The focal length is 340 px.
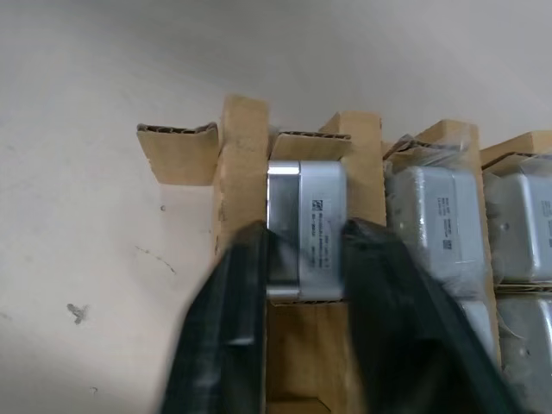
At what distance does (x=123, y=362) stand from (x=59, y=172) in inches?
3.06

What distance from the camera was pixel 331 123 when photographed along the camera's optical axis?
12.9 centimetres

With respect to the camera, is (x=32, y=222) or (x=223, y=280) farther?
(x=32, y=222)

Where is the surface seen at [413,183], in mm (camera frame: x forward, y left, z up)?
(116, -48, 8)

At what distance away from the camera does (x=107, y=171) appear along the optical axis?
13.9 cm

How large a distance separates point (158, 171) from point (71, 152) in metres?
0.043

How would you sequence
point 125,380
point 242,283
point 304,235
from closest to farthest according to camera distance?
point 242,283
point 304,235
point 125,380

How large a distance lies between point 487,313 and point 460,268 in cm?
1.7

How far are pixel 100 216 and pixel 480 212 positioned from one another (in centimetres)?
14.2

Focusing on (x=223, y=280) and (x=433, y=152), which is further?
(x=433, y=152)

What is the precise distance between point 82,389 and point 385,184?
0.429 feet

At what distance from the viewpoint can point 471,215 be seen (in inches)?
4.53

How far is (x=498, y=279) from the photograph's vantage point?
123mm

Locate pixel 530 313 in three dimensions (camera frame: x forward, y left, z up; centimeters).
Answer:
(11.6, -8.9, -3.7)

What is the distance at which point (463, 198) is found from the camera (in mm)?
116

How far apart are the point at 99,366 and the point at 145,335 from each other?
0.019 meters

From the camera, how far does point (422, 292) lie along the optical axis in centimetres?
6.4

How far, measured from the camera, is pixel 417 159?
12.8 centimetres

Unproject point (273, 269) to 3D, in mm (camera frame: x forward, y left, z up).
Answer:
(94, -1, -17)

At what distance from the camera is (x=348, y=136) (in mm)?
120

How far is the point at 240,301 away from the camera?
2.51 inches

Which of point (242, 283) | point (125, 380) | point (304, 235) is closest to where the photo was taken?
point (242, 283)

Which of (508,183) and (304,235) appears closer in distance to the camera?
(304,235)
